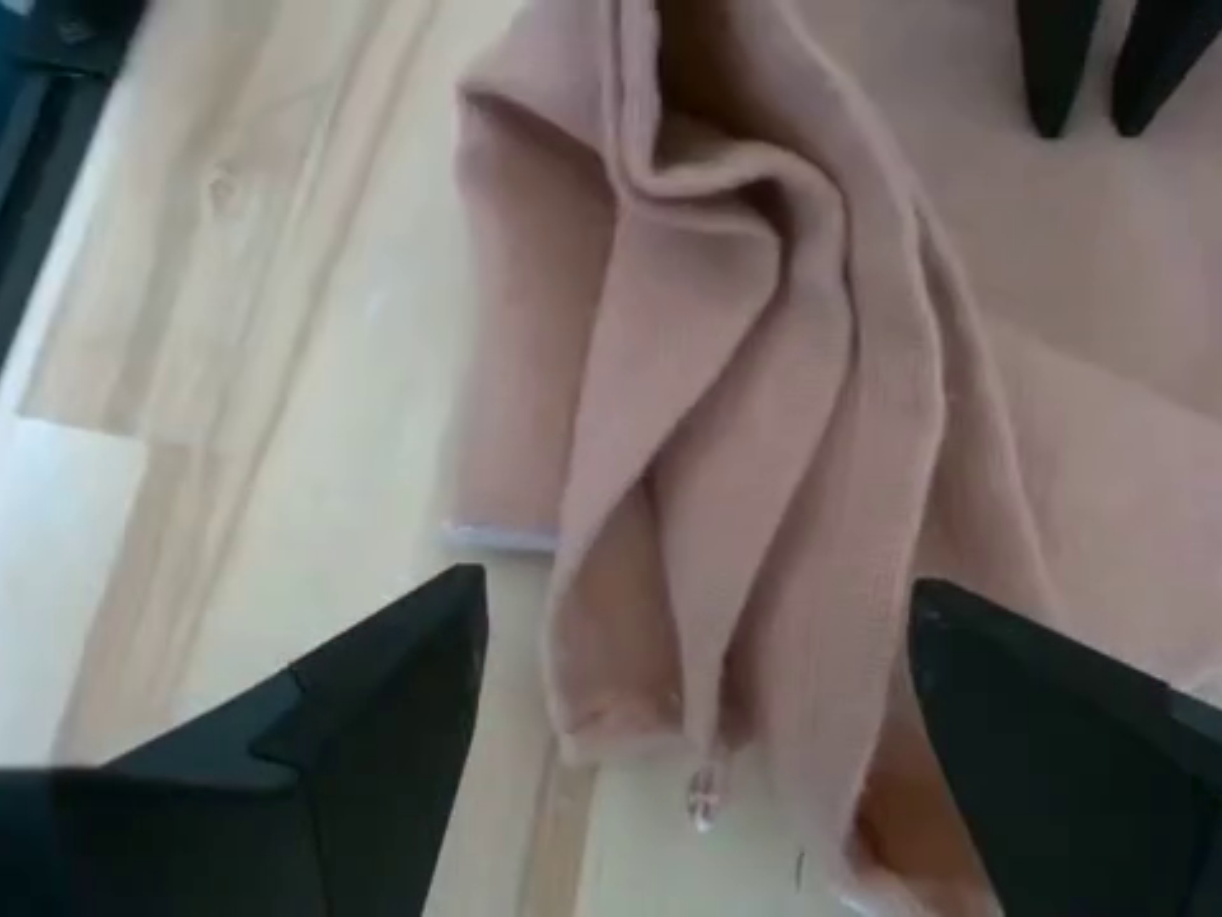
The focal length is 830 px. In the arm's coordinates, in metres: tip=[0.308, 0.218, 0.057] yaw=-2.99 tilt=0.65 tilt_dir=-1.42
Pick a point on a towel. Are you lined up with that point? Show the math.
Towel: at (1167, 454)
Going straight down, the gripper lands at: (677, 635)
Offset right in the picture ~ 0.106 m
Offset up in the picture ~ 0.038 m
Picture right, in the arm's axes = (cos(yaw), sin(yaw)) = (cos(-2.99), sin(-2.99)) = (-0.989, -0.151)
Picture up, in the arm's axes = (-sin(yaw), cos(yaw)) = (0.151, -0.989)
Move = offset right * picture right + offset up * picture up = 0.106 * (-0.989, -0.151) + 0.038 * (0.151, -0.989) = (-0.099, -0.054) m
New position = tip + move = (0.308, 0.218) + (-0.099, -0.054) = (0.209, 0.164) m
Length of the move = sqrt((-0.099)**2 + (-0.054)**2) = 0.113 m
Lined up (within 0.02 m)? 0.113 >= 0.02, so no
